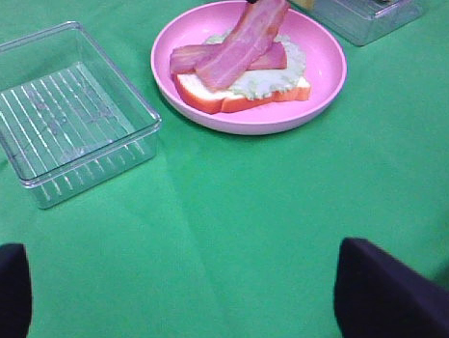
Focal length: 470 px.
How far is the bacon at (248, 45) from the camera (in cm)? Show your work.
Actual size ≈ 4.0 cm
Opposite edges: (232, 31), (260, 55)
Size in pixels = √((260 - 232)² + (55 - 31)²) = 37 px
Depth = focal length × actual size / size in pixels = 470 × 4.0 / 37 = 50.8 cm
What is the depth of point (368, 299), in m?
0.103
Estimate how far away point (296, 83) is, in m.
0.500
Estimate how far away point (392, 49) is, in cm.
57.6
